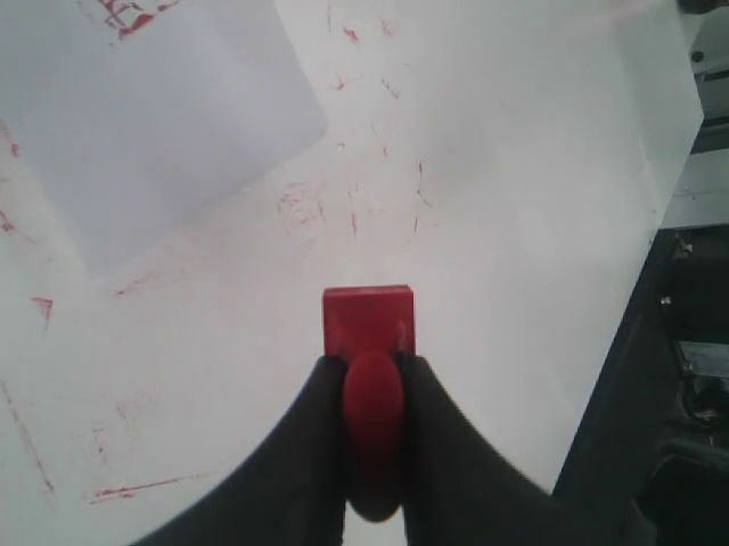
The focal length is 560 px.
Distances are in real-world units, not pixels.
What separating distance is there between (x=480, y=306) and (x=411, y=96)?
11.0 centimetres

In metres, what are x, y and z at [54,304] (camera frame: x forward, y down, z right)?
(0.147, 0.015, -0.080)

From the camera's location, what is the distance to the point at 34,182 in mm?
146

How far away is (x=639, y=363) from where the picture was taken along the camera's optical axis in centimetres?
42.5

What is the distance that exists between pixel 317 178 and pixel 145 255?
7.3cm

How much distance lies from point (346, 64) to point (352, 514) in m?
0.176

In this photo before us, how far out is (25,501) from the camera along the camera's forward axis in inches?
5.47

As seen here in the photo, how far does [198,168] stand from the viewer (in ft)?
0.586

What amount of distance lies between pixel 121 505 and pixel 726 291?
1.354ft

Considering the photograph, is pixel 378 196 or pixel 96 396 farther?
pixel 378 196

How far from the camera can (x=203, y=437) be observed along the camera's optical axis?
173 millimetres

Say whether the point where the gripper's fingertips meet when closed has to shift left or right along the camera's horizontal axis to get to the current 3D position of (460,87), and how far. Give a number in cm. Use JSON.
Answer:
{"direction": "right", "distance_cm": 4.9}

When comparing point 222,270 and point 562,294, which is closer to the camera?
point 222,270

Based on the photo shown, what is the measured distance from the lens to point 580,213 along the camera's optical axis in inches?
14.84

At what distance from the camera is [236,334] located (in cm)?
18.4

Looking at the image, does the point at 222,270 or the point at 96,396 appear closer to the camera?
the point at 96,396

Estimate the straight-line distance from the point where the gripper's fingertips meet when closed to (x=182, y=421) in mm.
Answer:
77

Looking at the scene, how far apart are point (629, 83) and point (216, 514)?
1.605 feet

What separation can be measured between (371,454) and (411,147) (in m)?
0.181

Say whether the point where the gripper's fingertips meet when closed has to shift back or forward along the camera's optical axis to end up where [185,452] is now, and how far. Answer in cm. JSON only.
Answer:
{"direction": "forward", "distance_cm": 4.9}

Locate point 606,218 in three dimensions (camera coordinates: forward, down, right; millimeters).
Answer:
(407, -20, 176)

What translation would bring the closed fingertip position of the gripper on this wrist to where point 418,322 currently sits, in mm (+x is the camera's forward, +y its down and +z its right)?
(131, 2, 23)

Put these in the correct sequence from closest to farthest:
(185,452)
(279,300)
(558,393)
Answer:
1. (185,452)
2. (279,300)
3. (558,393)

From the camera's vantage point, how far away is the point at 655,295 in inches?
17.10

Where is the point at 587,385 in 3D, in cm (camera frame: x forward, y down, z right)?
(36.4, 8.9, 14.5)

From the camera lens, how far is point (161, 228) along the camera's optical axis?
168mm

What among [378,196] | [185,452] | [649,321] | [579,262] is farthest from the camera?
[649,321]
